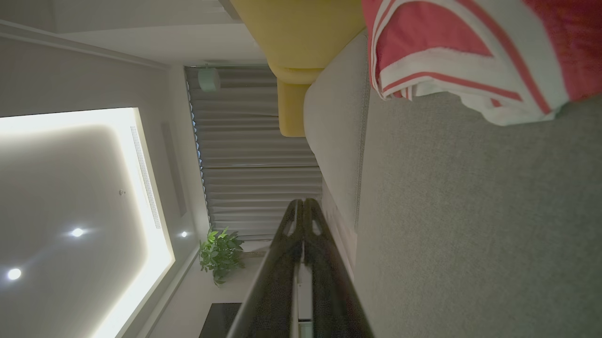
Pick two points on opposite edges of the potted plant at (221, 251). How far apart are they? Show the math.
Physical size ≈ 72.8 cm
Edges: (201, 267), (239, 239)
Apparent size = √((239 - 201)² + (267 - 239)²) = 47 px
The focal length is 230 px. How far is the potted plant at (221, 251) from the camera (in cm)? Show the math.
Depth = focal length · physical size / apparent size = 230 · 72.8 / 47 = 356.3 cm
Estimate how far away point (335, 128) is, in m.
0.733
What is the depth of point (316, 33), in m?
0.667
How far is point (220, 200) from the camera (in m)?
3.984
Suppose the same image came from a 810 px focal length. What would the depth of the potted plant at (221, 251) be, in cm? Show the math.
Depth = focal length · physical size / apparent size = 810 · 72.8 / 47 = 1254.6 cm
